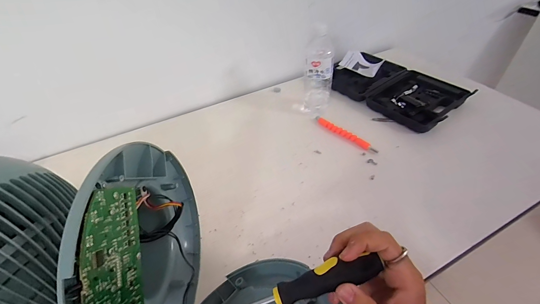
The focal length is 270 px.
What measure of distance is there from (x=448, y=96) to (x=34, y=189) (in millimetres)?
782

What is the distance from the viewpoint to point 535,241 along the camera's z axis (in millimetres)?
1071

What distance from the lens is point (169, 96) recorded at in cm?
85.1

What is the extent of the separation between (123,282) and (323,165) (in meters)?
0.413

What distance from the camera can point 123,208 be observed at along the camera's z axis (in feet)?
0.892

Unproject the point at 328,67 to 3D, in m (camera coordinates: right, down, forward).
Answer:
(0.127, -0.182, 0.587)

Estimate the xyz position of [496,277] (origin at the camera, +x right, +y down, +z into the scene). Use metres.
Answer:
(1.022, 0.565, 1.229)

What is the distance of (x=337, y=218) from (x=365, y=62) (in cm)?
50.4

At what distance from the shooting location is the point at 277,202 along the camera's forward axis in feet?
1.658

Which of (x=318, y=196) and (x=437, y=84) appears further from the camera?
(x=437, y=84)

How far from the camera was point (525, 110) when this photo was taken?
0.645 meters

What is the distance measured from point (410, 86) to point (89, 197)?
2.378 ft

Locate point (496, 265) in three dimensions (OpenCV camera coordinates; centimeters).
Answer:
(100.3, 50.0, 120.3)

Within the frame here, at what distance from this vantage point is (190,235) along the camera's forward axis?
433 millimetres

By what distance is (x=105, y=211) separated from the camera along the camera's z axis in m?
0.247

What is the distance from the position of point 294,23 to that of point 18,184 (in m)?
0.962

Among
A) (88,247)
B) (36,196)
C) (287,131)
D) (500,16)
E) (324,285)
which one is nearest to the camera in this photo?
(88,247)

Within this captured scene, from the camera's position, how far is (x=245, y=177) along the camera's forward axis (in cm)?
55.9

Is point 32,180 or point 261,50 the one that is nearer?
point 32,180

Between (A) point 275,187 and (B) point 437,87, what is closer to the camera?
(A) point 275,187

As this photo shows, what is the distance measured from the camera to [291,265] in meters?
0.358

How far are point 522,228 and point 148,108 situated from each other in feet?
4.797

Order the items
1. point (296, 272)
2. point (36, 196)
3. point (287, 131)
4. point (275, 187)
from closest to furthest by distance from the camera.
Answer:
point (36, 196) → point (296, 272) → point (275, 187) → point (287, 131)
